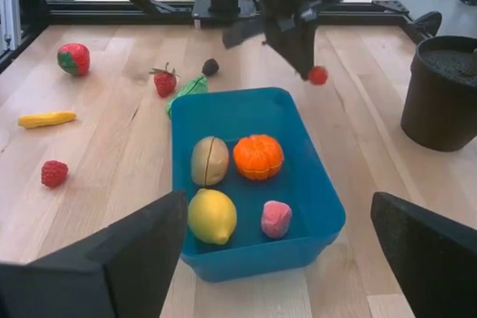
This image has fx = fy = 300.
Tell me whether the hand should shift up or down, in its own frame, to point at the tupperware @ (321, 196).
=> The gripper should go down.
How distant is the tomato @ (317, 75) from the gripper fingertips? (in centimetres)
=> 35.4 cm, roughly.
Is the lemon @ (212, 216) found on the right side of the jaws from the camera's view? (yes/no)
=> No.
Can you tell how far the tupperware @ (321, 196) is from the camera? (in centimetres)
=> The depth is 26.0 cm.
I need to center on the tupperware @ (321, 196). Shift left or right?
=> Right, as far as I can tell.
